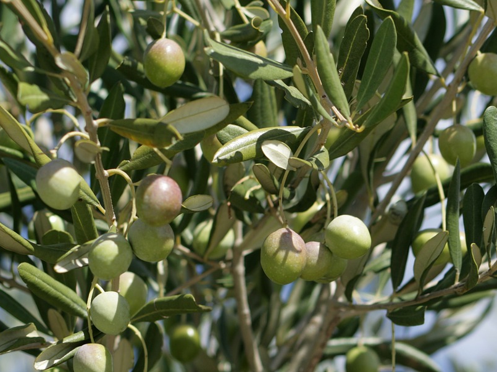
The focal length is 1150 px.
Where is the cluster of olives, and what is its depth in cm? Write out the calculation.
Pixel: (315, 253)
Opposite edges: (261, 265), (370, 237)
Apparent span = √((370 − 261)² + (265 − 237)²) = 113 px
Real span ≈ 4.0 cm
Distance = focal length × real span ÷ apparent span = 1150 × 4.0 ÷ 113 = 40.7 cm
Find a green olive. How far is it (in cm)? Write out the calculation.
Pixel: (283, 256)
Opposite edges: (281, 284), (286, 227)
Apparent span = √((286 − 281)² + (284 − 227)²) = 57 px
Real span ≈ 2.1 cm
Distance = focal length × real span ÷ apparent span = 1150 × 2.1 ÷ 57 = 42.4 cm
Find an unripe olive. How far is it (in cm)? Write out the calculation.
Pixel: (445, 250)
Opposite edges: (412, 240), (465, 251)
Apparent span = √((465 − 412)² + (251 − 240)²) = 54 px
Real span ≈ 2.3 cm
Distance = focal length × real span ÷ apparent span = 1150 × 2.3 ÷ 54 = 49.0 cm
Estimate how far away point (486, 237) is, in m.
0.43
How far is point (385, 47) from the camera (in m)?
0.40
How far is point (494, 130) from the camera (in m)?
0.42
